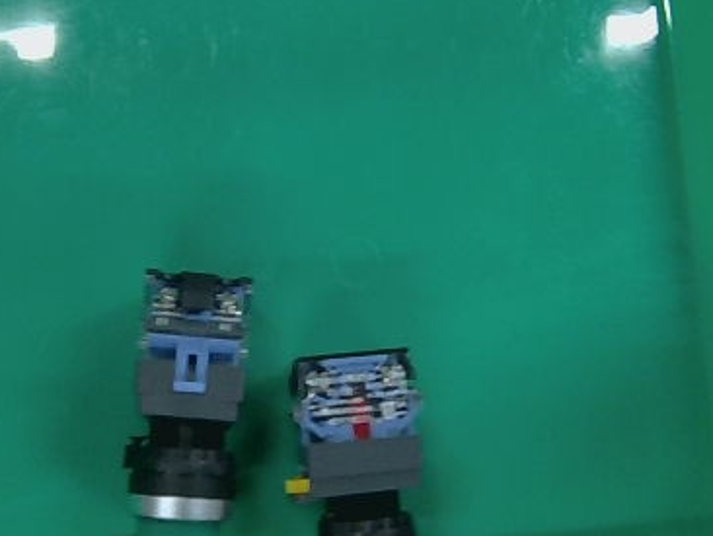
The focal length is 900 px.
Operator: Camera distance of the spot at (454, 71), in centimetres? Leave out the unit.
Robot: 29.2
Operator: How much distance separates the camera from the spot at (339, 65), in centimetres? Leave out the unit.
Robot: 28.6
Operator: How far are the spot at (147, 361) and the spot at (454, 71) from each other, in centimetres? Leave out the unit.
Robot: 13.5
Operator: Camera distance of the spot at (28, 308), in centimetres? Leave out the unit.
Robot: 26.6
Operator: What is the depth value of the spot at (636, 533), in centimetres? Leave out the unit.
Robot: 28.6
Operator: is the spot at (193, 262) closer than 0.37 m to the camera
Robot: yes
